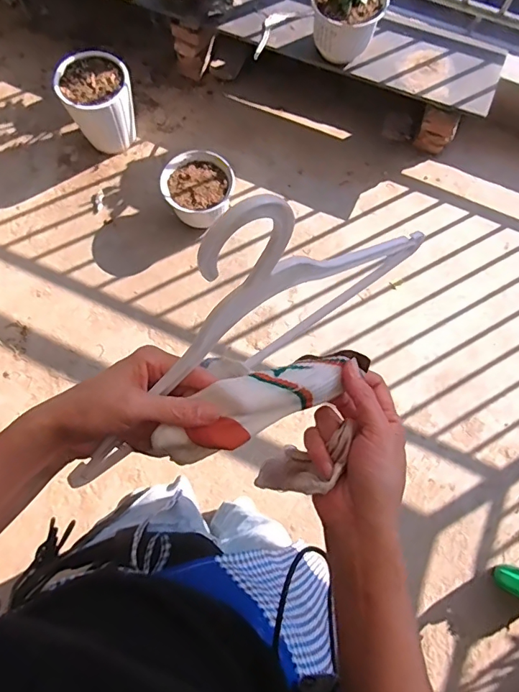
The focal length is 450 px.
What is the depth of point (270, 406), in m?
0.34
